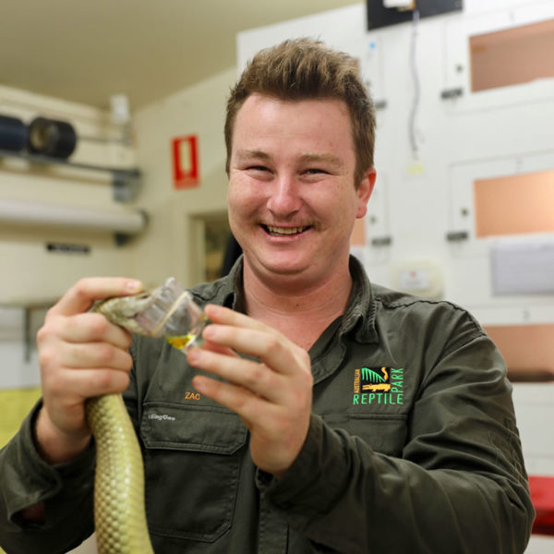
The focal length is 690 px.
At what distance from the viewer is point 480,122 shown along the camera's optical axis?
9.17 feet

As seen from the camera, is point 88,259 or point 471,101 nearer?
point 471,101

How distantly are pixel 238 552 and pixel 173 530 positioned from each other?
0.14m

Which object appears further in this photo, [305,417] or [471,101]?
[471,101]

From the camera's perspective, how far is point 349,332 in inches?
51.9

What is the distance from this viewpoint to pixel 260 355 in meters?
0.75

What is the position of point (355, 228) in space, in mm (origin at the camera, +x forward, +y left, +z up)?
(3051, -351, 215)

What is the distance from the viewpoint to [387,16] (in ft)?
9.69

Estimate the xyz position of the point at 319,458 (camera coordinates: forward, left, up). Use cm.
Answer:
(82, -5, -22)

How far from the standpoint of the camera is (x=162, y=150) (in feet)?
16.9

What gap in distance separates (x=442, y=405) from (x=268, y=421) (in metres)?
0.46

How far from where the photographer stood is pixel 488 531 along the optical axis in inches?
38.6

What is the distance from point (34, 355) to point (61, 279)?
603 mm

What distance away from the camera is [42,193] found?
15.0ft

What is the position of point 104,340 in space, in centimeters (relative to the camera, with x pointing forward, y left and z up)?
(85, 21, -8)

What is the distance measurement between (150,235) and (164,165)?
0.54 metres

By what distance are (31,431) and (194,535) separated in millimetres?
387

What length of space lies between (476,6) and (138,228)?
300 centimetres

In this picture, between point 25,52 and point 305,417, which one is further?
point 25,52

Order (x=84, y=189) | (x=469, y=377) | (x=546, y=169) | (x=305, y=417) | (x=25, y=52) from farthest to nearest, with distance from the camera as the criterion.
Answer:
(x=84, y=189)
(x=25, y=52)
(x=546, y=169)
(x=469, y=377)
(x=305, y=417)

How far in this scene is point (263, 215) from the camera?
4.25 ft

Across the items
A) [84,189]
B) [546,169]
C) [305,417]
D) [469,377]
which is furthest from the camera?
[84,189]

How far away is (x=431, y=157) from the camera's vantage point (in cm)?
288
